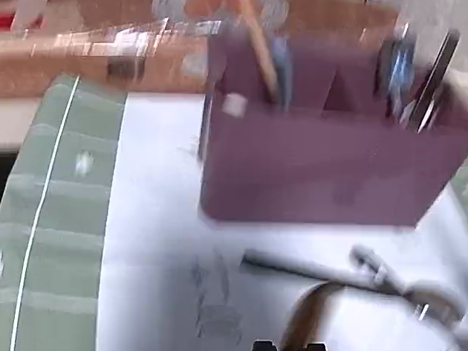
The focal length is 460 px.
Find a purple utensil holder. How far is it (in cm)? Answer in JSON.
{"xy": [330, 158], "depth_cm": 28.5}
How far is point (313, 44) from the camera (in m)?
0.307
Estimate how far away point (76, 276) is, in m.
0.262
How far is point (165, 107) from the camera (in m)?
0.387
